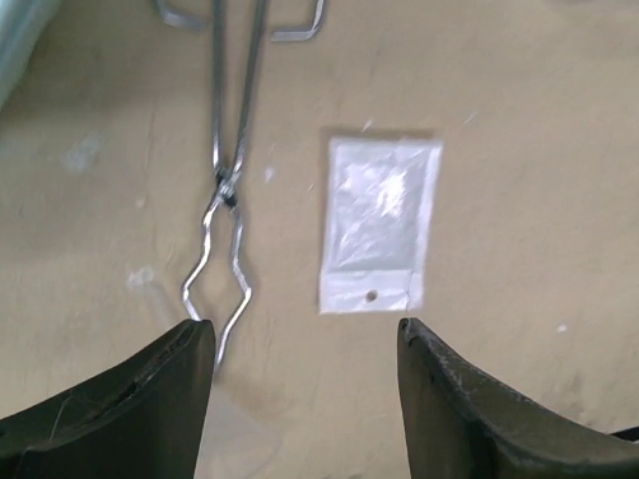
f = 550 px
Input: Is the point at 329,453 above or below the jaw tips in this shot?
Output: Below
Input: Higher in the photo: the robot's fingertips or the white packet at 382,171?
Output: The white packet at 382,171
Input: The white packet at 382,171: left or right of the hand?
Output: Right
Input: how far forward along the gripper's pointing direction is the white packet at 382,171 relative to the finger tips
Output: 0.132 meters
